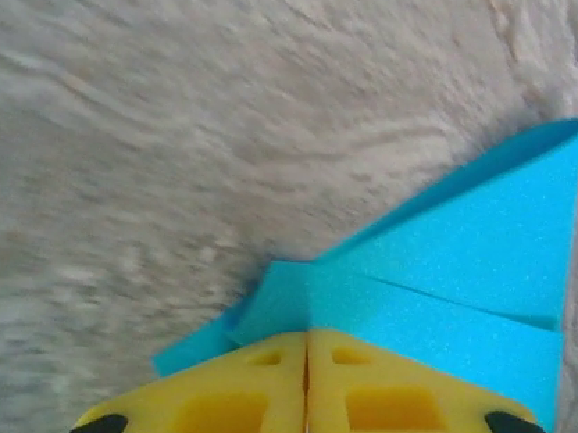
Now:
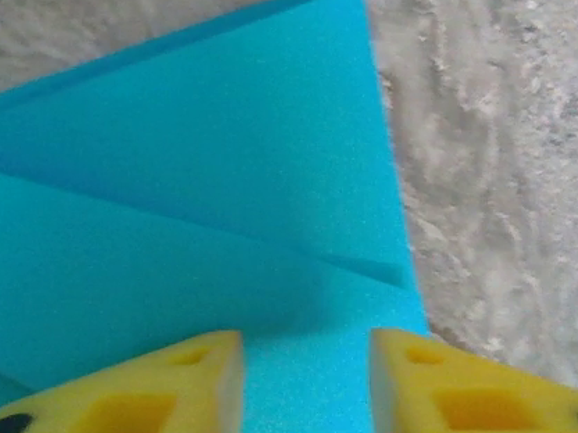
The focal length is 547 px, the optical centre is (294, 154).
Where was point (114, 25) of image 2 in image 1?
[494, 144]
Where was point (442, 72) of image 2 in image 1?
out of view
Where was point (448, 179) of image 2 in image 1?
out of view
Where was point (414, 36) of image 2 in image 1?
out of view
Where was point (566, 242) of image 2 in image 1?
out of view
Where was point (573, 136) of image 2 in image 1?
out of view
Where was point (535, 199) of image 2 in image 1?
out of view
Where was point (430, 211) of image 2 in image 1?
out of view
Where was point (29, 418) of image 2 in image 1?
on the gripper
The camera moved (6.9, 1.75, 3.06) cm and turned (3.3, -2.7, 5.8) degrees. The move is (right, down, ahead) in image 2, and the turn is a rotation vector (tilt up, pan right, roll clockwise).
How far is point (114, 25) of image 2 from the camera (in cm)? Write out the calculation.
Same point in image 1: (494, 144)
Lens distortion: small
With the camera's turn undone = (494, 144) rotated by (-3.3, 2.7, -5.8) degrees = (523, 154)
Shift in x = 523 - 114 = 409 px
Pixels from centre = 523 - 294 = 229 px
Depth = (focal length * move right - pixels from centre * move ahead) / shift = (547 * 6.9 - 229 * 3.06) / 409 = (3774.3 - 700.74) / 409 = 3073.56 / 409 = 7.5 cm
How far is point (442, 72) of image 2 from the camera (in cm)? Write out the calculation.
Same point in image 1: out of view, so can't triangulate
Depth by eye ≈ 11.2 cm
